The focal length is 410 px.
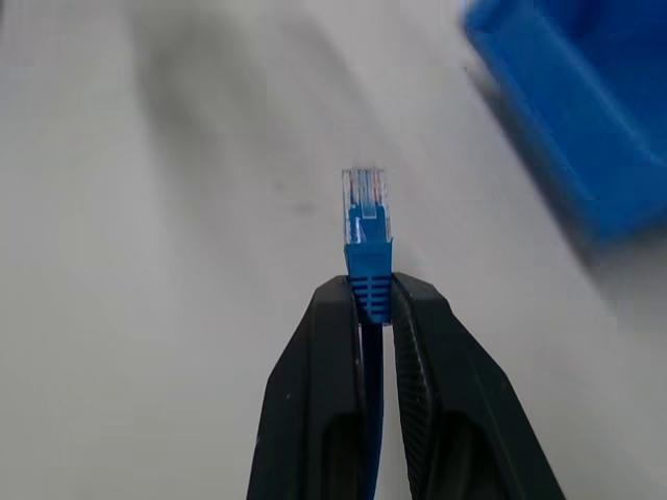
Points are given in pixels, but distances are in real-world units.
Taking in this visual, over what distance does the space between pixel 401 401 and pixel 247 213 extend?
129 millimetres

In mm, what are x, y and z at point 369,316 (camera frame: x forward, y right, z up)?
(92, 9, -15)

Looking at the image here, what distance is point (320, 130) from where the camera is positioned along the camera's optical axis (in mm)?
207

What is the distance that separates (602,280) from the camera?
0.162 meters

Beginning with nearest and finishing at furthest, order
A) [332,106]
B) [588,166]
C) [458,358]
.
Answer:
[458,358], [588,166], [332,106]

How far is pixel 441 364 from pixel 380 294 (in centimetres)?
2.9

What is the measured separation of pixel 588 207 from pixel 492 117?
0.252ft

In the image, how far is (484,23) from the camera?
181mm

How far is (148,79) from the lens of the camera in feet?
0.761

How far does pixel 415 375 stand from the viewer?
69mm

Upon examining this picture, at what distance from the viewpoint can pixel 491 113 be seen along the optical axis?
205mm

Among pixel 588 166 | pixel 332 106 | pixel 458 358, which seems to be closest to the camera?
pixel 458 358

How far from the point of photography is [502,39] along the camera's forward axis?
6.90 inches

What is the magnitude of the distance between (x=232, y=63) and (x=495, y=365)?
8.81 inches

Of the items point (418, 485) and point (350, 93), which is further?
point (350, 93)

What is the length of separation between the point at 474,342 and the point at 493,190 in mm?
132

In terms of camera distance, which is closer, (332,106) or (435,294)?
(435,294)

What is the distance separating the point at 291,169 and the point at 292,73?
0.068 metres

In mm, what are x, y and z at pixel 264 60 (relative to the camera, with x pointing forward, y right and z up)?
(234, -37, 108)

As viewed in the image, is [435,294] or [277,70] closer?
[435,294]

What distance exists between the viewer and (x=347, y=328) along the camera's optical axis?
0.237ft

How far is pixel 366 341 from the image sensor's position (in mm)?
93

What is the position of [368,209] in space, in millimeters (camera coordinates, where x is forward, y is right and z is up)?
(100, 10, 10)
